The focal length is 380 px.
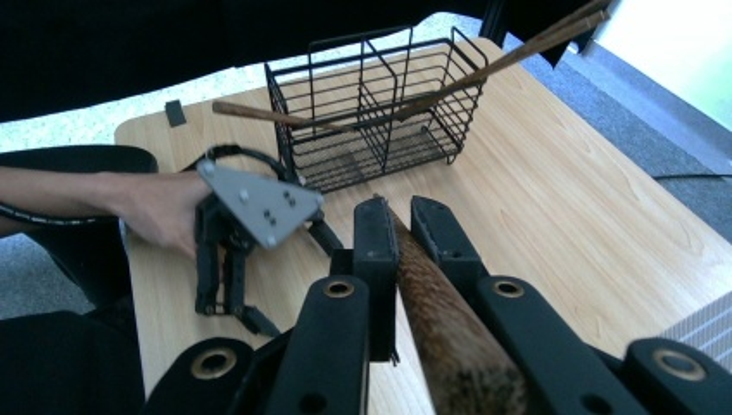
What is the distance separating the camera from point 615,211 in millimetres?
438

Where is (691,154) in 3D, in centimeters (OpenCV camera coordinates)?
(125.7, -20.6, 142.9)

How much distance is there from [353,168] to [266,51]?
3.274ft

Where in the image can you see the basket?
[380, 113]

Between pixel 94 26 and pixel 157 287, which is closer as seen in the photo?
pixel 157 287

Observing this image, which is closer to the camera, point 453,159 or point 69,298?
point 453,159

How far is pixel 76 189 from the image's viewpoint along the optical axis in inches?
12.10

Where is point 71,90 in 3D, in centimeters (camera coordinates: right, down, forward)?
(-85.2, -34.2, 108.1)

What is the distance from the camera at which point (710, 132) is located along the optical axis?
4.710 feet

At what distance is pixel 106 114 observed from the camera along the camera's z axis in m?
1.41

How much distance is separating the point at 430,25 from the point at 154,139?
5.148 ft

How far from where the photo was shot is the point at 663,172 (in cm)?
137.0

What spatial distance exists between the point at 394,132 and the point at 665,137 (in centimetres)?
153.9

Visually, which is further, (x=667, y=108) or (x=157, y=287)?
(x=667, y=108)

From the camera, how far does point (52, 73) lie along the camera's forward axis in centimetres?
102.1

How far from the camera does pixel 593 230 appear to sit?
1.377 feet

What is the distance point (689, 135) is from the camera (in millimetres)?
1484

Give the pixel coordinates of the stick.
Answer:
(432, 303)

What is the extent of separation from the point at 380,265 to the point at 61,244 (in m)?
0.51
